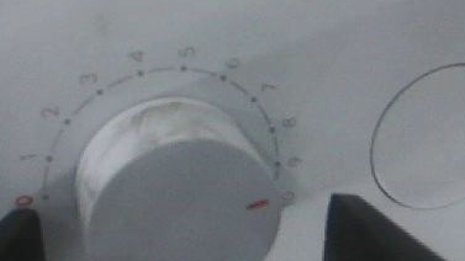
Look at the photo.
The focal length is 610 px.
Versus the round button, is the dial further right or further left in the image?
left
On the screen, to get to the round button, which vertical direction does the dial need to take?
up
